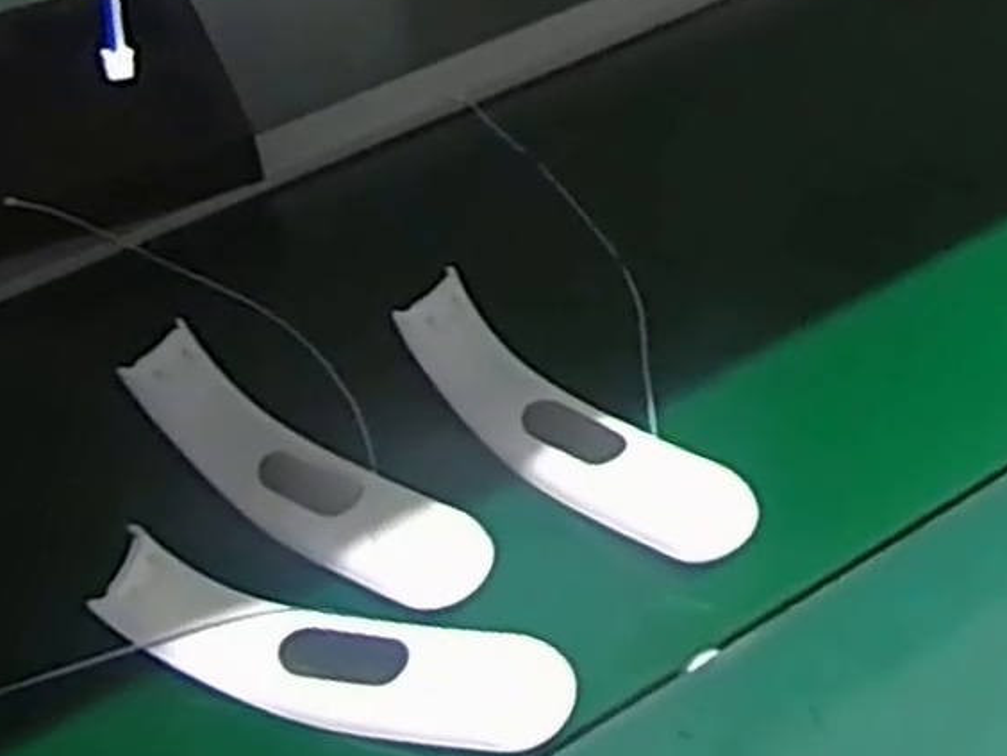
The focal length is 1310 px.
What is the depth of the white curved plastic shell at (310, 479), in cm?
60.0
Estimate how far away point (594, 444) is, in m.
0.599
